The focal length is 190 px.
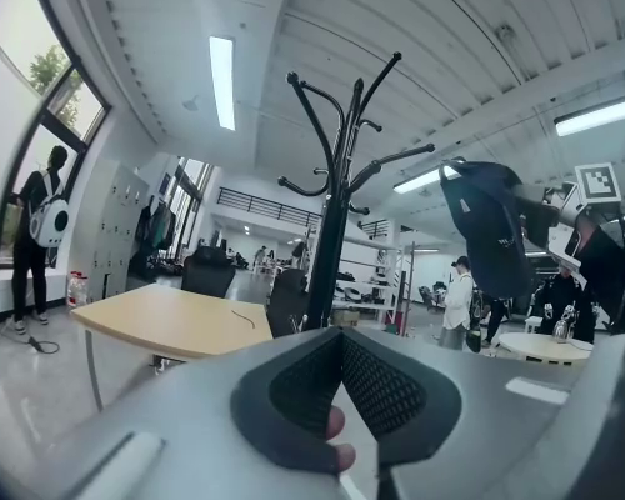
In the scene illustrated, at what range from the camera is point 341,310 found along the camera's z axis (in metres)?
3.29

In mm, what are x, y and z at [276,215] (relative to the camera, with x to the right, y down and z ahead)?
(-855, -810, 4440)

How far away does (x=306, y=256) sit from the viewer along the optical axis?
3.46m

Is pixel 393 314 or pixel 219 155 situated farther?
pixel 393 314

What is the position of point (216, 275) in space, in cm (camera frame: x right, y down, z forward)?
(-91.2, 24.7, 173.7)

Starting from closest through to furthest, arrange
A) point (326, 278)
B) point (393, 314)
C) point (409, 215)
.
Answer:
1. point (326, 278)
2. point (393, 314)
3. point (409, 215)

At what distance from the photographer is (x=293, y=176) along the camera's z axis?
141.43 inches

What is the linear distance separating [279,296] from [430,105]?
7.308 feet

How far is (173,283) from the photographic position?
3.38 meters

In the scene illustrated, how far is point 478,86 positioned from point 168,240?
508.2 centimetres

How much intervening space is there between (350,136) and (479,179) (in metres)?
0.30

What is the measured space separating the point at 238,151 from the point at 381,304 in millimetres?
3884

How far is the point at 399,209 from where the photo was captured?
3.78m

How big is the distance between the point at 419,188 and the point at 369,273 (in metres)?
2.15

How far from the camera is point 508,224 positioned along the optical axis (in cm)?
23.8

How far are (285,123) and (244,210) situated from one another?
8.788ft

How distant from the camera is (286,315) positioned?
4.143 ft

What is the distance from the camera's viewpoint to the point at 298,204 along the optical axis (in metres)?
4.69

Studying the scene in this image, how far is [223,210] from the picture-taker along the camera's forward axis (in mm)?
4303

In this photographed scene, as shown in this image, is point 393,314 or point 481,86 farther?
point 393,314

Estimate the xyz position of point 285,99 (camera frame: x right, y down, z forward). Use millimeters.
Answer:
(-342, -1631, 1718)

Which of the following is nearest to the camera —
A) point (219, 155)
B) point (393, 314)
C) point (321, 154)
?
point (321, 154)

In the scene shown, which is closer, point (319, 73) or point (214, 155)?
point (319, 73)
